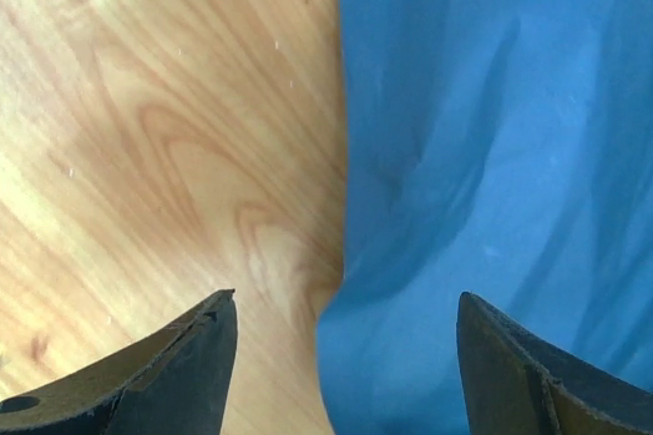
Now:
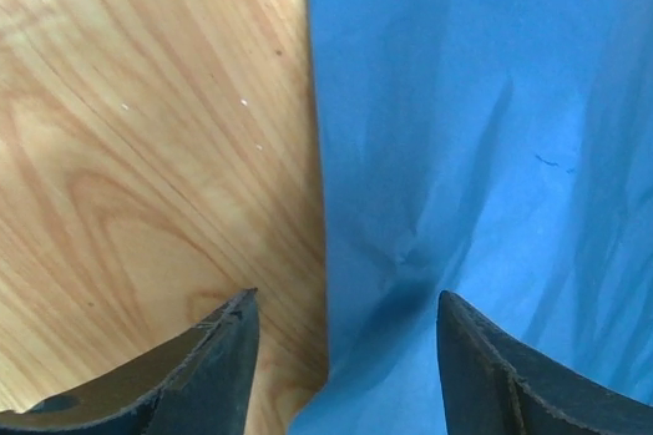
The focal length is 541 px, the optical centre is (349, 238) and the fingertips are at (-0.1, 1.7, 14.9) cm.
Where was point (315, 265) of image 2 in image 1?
[342, 185]
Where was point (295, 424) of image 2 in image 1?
[322, 322]
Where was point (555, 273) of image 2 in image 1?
[570, 202]
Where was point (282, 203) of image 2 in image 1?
[312, 131]
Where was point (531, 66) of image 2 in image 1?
[541, 5]
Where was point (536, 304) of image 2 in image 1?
[550, 231]
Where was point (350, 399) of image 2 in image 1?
[373, 304]
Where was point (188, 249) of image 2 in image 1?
[234, 168]
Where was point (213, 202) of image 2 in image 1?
[253, 130]
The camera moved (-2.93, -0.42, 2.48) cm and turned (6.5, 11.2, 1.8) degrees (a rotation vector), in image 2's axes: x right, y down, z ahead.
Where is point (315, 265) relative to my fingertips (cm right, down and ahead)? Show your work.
Same point in image 1: (342, 185)
Lens distortion: small
Without the rotation = (342, 185) rotated by (-6.5, -11.2, -1.8) degrees = (234, 248)
Disparity in x = 234 − 315 = -81 px
Pixels from centre = 234 − 349 = -115 px
Depth = (focal length × move right − pixels from centre × move ahead) ÷ disparity = (541 × (-2.93) − (-115) × 2.48) ÷ (-81) = (-1585.13 − (-285.2)) ÷ (-81) = -1299.93 ÷ (-81) = 16.0 cm
Right of the camera = (x − centre x) × depth ÷ focal length = (315 − 349) × 16.0 ÷ 541 = -1.0 cm
Down from the camera = (y − centre y) × depth ÷ focal length = (265 − 238) × 16.0 ÷ 541 = 0.8 cm
From the fingertips = (right, down, depth) − fingertips = (-1.0, 0.8, 16.0) − (-0.1, 1.7, 14.9) = (-0.9, -0.9, 1.1) cm
Between the fingers? maybe
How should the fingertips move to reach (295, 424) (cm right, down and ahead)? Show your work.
Same point in image 1: (322, 322)
Lens distortion: small
Without the rotation = (322, 322) rotated by (-6.5, -11.2, -1.8) degrees = (215, 393)
Disparity in x = 215 − 295 = -80 px
Pixels from centre = 215 − 349 = -134 px
Depth = (focal length × move right − pixels from centre × move ahead) ÷ disparity = (541 × (-2.93) − (-134) × 2.48) ÷ (-80) = (-1585.13 − (-332.32)) ÷ (-80) = -1252.81 ÷ (-80) = 15.7 cm
Right of the camera = (x − centre x) × depth ÷ focal length = (295 − 349) × 15.7 ÷ 541 = -1.6 cm
Down from the camera = (y − centre y) × depth ÷ focal length = (424 − 238) × 15.7 ÷ 541 = 5.4 cm
From the fingertips = (right, down, depth) − fingertips = (-1.6, 5.4, 15.7) − (-0.1, 1.7, 14.9) = (-1.5, 3.7, 0.8) cm
Between the fingers? no
